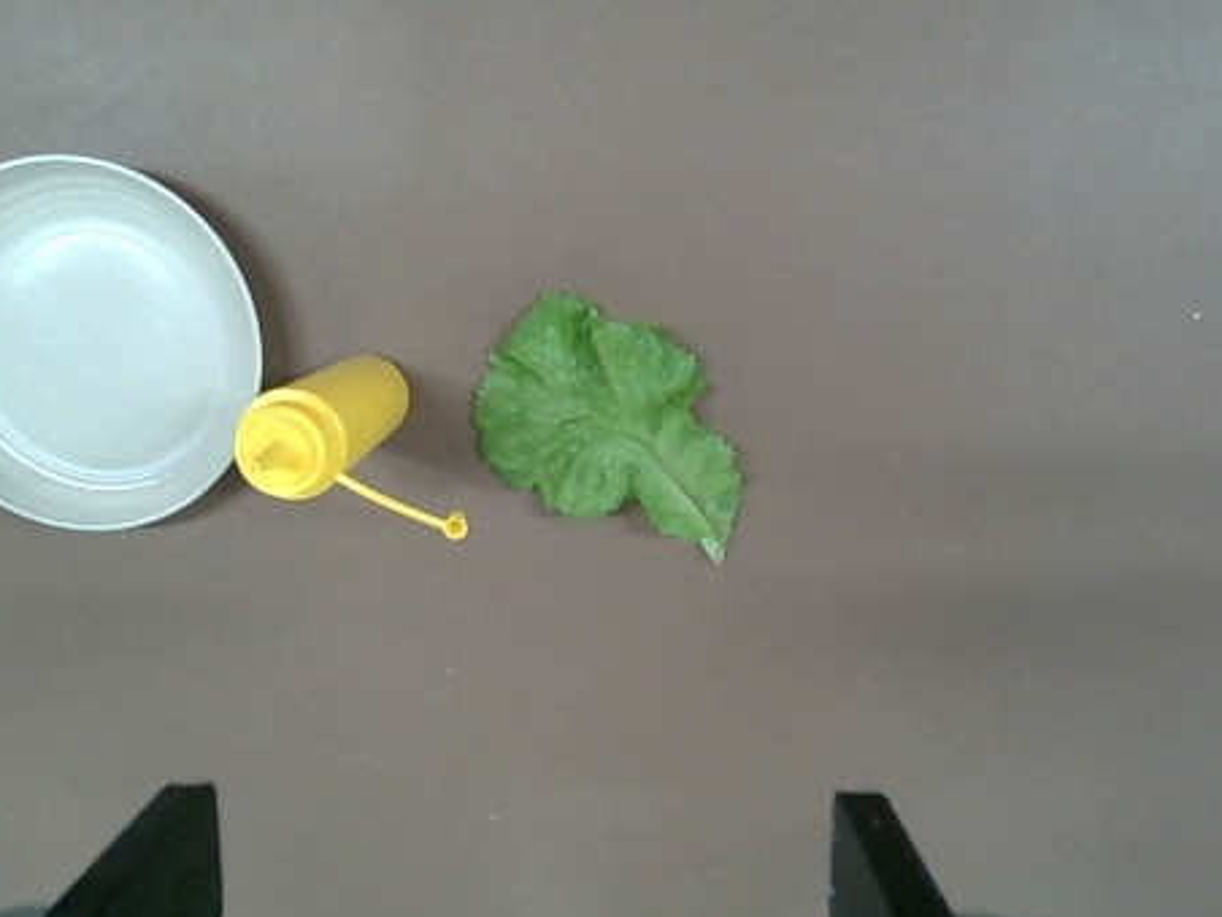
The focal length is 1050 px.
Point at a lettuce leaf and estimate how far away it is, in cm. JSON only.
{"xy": [582, 409], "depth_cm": 56.4}
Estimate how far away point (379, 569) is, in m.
0.596
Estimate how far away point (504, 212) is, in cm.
55.5
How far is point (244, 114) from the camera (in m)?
0.546
